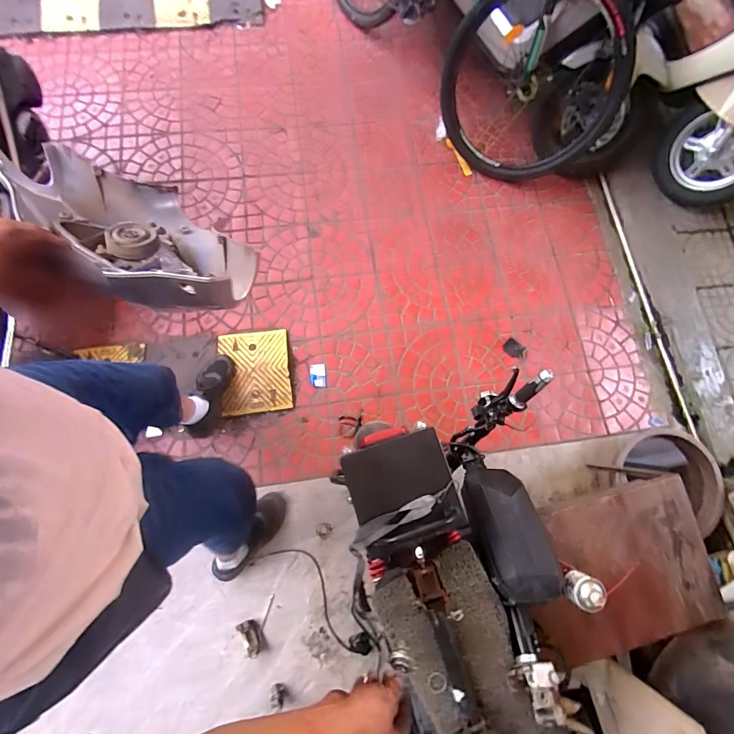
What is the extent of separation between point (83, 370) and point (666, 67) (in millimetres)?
2042

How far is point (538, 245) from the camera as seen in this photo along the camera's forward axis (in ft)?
5.25

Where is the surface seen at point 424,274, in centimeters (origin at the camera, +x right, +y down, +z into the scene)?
(23.2, -37.1, 153.3)

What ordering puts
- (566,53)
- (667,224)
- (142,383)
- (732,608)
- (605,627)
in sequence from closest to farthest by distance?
1. (142,383)
2. (605,627)
3. (732,608)
4. (566,53)
5. (667,224)

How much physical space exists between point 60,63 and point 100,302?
4.031ft

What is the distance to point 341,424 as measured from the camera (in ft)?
4.41

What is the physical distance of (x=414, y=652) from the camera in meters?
0.72

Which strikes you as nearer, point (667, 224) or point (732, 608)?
point (732, 608)

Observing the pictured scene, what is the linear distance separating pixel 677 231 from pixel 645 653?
154.0cm

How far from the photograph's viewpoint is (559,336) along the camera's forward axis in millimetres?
1481

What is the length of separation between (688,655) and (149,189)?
1.66m

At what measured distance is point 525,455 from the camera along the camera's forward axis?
134.7 cm

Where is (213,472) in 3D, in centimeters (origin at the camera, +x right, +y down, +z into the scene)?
(-27.6, 19.1, 69.3)

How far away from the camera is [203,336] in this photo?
4.548 feet

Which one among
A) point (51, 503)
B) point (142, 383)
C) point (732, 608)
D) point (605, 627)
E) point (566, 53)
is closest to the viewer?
point (51, 503)

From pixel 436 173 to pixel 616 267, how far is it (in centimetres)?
84.5

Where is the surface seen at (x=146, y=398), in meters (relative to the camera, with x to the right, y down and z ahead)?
(-0.441, 0.062, 0.766)

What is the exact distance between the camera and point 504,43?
55.41 inches

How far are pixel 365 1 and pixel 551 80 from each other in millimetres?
958

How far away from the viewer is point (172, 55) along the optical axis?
5.681 ft

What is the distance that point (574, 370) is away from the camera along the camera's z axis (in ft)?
4.75

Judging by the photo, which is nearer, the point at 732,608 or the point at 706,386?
the point at 732,608
